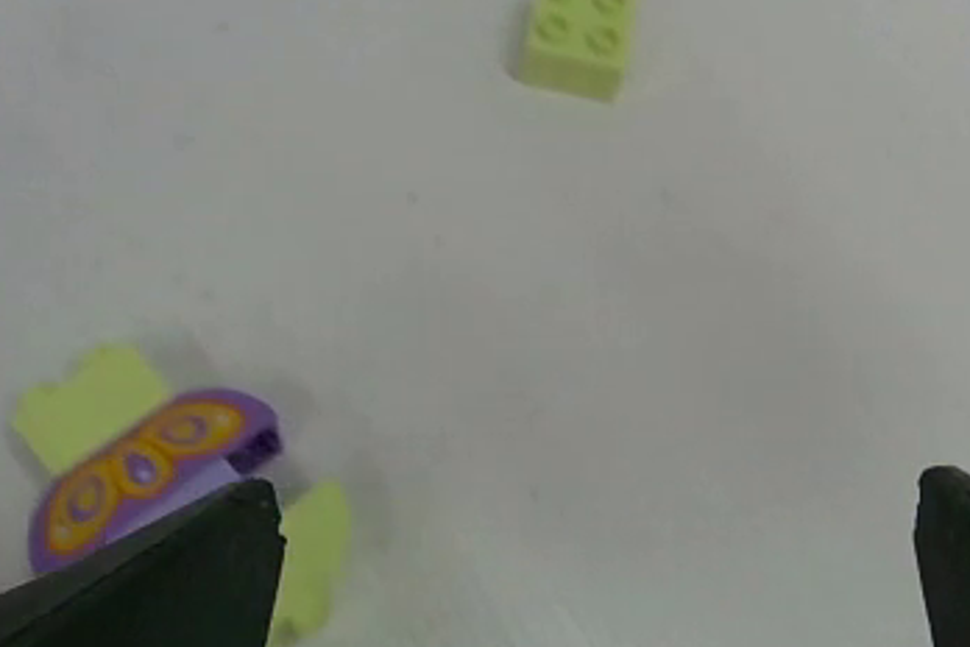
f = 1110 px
1. If the photo were a map with north at the top, would the lilac printed lego at 160,467 be south of the pale yellow-green lego at 581,37?
yes
2. Which is horizontally closer to the right edge of the image, the pale yellow-green lego at 581,37 or the lilac printed lego at 160,467?
the pale yellow-green lego
3. Would a leftward swipe starting at the lilac printed lego at 160,467, as seen by the camera, head toward the pale yellow-green lego at 581,37?
no
4. If pixels are streamed from the bottom row upward, does the lilac printed lego at 160,467 arrive after the pale yellow-green lego at 581,37?
no
